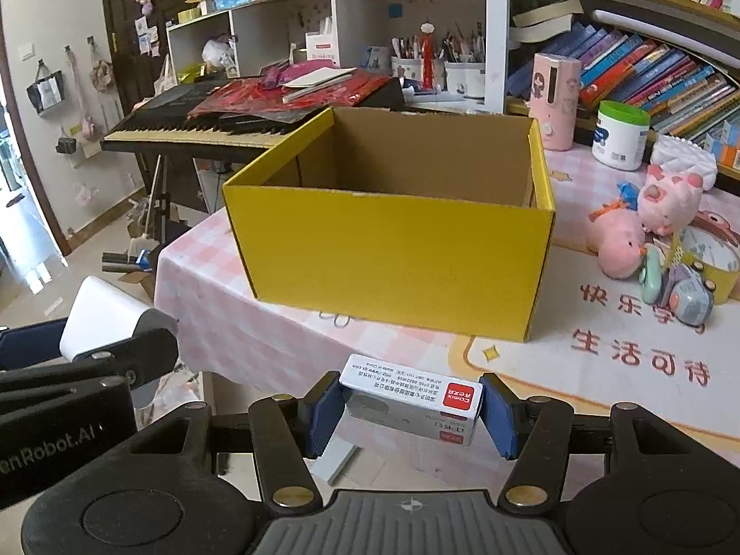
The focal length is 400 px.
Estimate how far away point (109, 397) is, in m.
0.073
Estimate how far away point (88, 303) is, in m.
0.130
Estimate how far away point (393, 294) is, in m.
0.298
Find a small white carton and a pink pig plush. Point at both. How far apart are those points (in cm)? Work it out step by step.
Small white carton: at (418, 402), depth ~ 12.7 cm
Pink pig plush: at (669, 201), depth ~ 38.0 cm
Offset across the image ~ 32.8 cm
Depth offset = 38.0 - 12.7 = 25.3 cm
Distance = sqrt(offset across the image**2 + depth offset**2) = sqrt(32.8**2 + 25.3**2) = 41.4 cm
